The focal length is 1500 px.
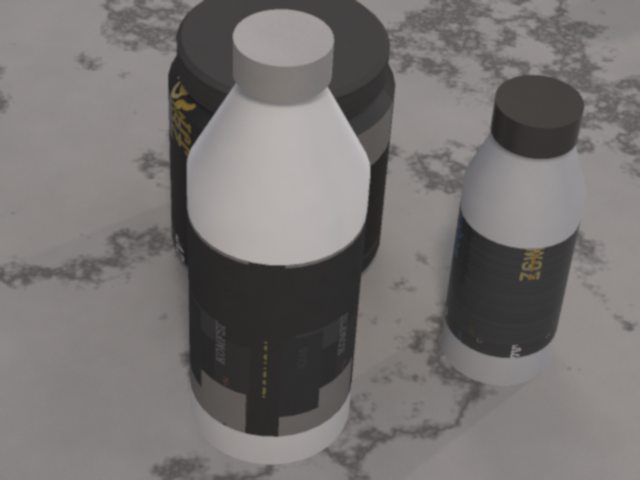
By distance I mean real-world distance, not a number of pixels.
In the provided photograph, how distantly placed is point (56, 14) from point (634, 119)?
0.929 feet

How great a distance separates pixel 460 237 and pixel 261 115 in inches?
4.60

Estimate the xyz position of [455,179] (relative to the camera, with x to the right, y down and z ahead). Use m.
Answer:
(0.059, -0.026, 0.656)

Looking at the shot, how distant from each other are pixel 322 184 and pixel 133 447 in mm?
137

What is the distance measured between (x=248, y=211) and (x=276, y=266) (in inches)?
0.86

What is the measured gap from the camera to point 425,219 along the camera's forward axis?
2.085ft

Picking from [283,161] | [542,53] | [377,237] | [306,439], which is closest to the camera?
[283,161]

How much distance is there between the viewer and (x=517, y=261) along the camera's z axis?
0.524 m

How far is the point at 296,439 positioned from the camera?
20.71 inches

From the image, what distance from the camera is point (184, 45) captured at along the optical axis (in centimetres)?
54.7

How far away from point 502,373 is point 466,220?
68 millimetres

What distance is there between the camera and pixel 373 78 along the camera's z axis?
54.1cm

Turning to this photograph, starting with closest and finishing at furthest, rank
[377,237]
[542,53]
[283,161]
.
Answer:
[283,161], [377,237], [542,53]

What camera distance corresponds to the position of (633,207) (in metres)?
0.648

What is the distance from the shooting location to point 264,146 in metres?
0.452

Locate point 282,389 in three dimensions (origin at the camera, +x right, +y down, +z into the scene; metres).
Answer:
(-0.013, 0.050, 0.507)

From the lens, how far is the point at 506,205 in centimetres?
51.2

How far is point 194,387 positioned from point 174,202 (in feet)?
0.292

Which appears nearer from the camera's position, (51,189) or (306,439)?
(306,439)

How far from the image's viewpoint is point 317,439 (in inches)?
20.94

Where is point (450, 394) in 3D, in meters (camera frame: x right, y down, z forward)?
(0.049, 0.058, 0.562)
